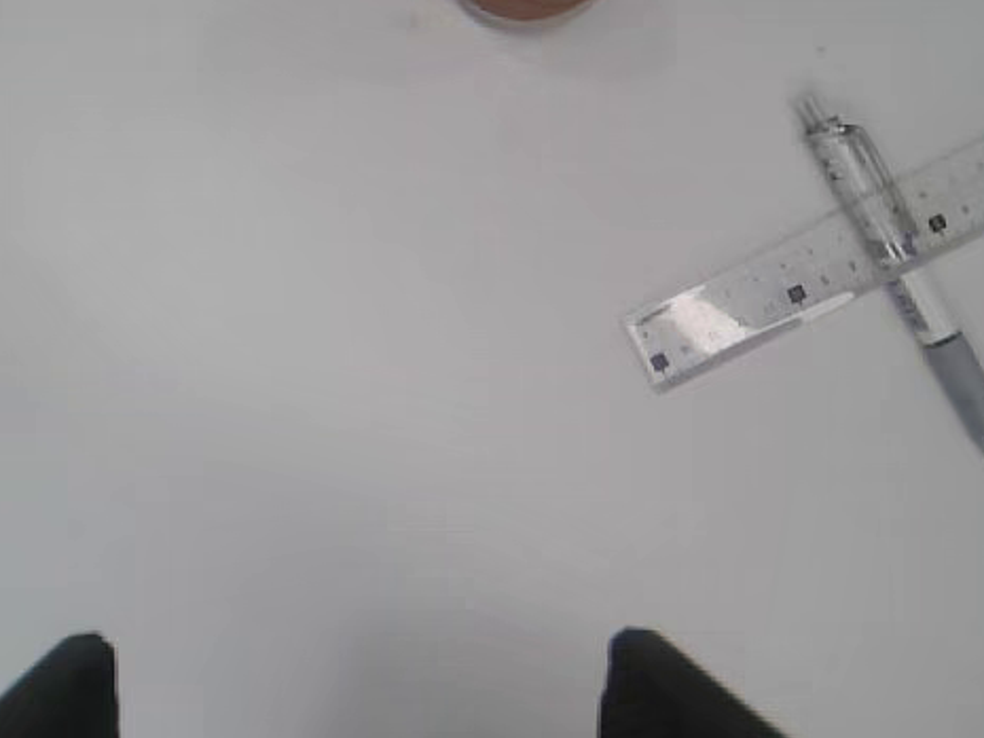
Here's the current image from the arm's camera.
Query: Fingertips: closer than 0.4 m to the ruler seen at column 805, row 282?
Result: Yes.
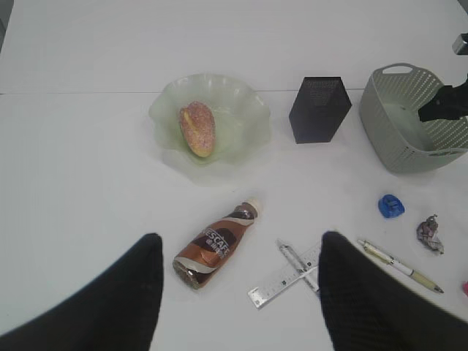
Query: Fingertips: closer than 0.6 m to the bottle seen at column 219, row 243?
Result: Yes.
